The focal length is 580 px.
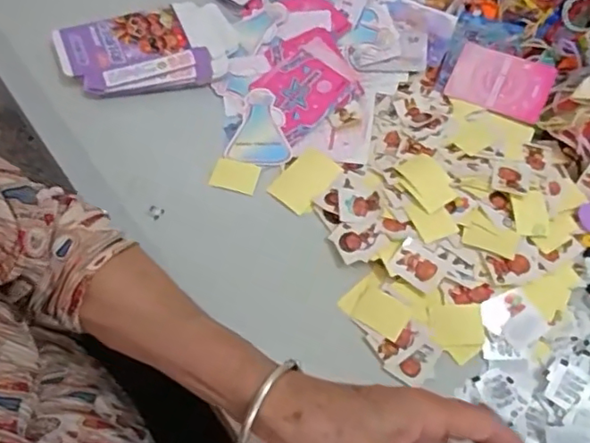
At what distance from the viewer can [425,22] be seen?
0.570 m

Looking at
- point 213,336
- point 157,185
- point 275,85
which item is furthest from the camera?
point 275,85

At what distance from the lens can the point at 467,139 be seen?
1.670 feet

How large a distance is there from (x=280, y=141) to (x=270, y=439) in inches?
11.00

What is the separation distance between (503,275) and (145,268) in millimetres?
266

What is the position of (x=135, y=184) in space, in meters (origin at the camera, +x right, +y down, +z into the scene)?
(-0.136, -0.032, 0.495)

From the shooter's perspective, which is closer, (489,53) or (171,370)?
(171,370)

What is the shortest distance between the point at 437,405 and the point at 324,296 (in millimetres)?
159

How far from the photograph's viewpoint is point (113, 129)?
0.525 m

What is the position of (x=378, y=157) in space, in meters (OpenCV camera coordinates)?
(0.073, -0.056, 0.511)

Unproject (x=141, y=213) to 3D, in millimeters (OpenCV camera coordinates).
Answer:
(-128, -7, 482)

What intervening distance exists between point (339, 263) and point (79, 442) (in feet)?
0.760

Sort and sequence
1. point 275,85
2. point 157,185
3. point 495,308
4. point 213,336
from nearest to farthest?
point 213,336 < point 495,308 < point 157,185 < point 275,85

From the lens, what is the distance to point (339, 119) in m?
0.534

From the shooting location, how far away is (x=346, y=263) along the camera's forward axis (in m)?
0.464

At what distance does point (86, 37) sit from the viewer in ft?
1.806

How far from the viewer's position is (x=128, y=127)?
529 mm

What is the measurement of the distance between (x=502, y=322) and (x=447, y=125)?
180mm

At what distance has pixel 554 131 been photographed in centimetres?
51.4

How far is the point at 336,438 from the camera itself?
289 millimetres

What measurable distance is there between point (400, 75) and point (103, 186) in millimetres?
292

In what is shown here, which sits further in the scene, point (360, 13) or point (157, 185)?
point (360, 13)

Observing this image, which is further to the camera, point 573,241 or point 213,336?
point 573,241
